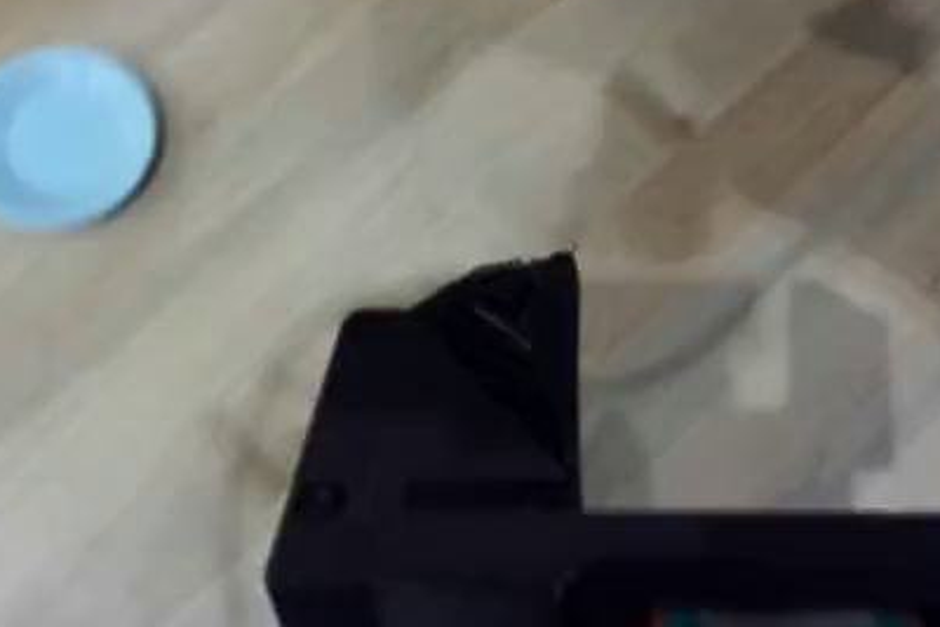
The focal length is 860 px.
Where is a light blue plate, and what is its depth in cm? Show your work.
Pixel: (57, 135)
Edge pixels: (57, 45), (57, 231)
Apparent size = 231 - 45 = 186 px
Real size: about 8.0 cm
Depth = focal length * real size / apparent size = 860 * 8.0 / 186 = 37.0 cm
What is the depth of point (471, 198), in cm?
37.1
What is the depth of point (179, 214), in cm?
36.2
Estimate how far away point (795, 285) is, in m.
0.373
